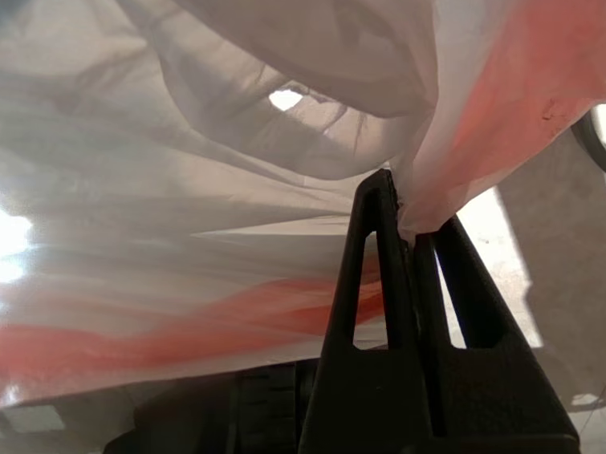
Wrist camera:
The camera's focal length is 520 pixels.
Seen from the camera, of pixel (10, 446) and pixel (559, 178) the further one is pixel (10, 446).
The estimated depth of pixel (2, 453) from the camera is 77.3 centimetres.
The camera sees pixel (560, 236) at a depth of 45.0 centimetres.
